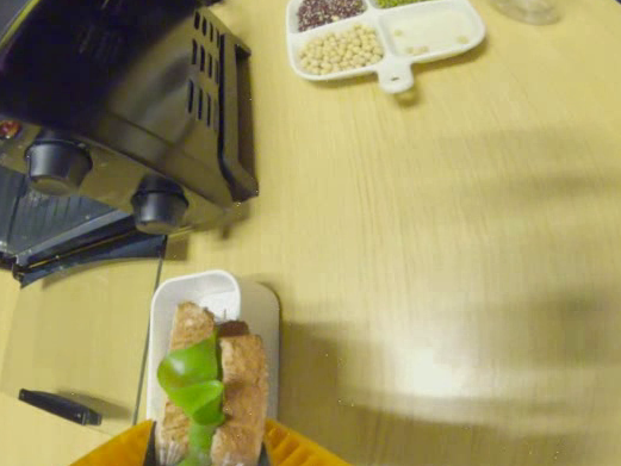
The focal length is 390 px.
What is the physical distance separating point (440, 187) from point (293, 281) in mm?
111

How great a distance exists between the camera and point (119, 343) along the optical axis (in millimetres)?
296

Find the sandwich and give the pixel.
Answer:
[211,407]

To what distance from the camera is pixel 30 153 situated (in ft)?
0.471

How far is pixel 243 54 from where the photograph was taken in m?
0.337

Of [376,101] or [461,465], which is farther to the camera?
[376,101]

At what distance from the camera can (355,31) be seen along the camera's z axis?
0.870 ft

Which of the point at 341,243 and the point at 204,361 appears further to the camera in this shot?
the point at 341,243

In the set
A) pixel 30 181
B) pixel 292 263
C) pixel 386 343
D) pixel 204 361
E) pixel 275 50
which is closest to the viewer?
pixel 204 361

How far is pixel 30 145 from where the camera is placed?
0.467 ft

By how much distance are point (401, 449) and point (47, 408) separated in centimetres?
29.7

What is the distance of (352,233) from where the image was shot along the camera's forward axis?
23.1cm

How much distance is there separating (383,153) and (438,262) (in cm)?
8.7

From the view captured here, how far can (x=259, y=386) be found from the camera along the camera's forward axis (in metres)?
0.111

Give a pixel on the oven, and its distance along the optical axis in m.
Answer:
(101, 109), 0.161 m

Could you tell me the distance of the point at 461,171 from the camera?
0.214 meters

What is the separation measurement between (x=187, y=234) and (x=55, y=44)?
0.650 feet

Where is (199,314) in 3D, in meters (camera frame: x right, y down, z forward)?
(-0.035, 0.030, 0.116)

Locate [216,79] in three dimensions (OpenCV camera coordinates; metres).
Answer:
(-0.064, -0.137, 0.270)

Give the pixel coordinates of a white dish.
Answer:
(209, 299)
